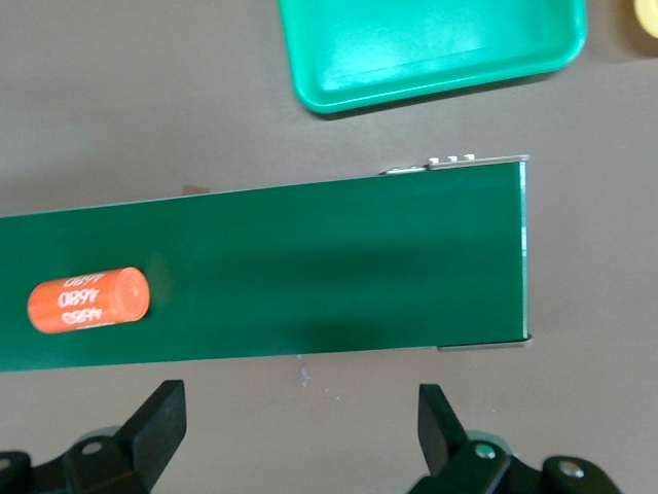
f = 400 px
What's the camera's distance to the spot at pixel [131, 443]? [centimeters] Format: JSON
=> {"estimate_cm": 11.3}
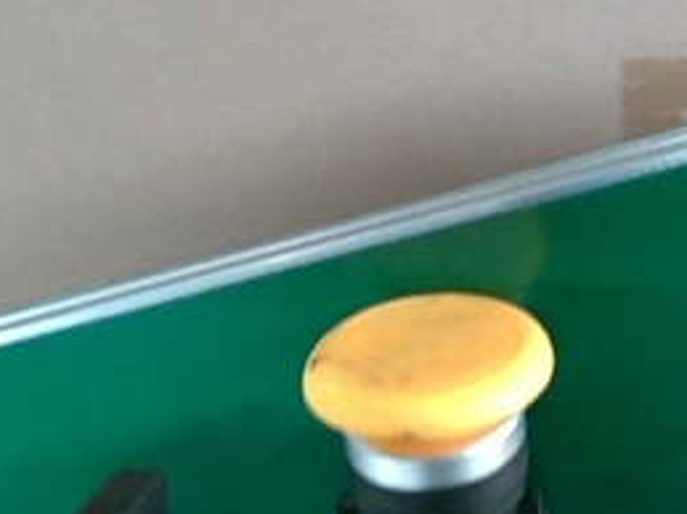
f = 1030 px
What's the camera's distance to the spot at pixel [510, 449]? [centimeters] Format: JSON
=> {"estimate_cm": 15.7}
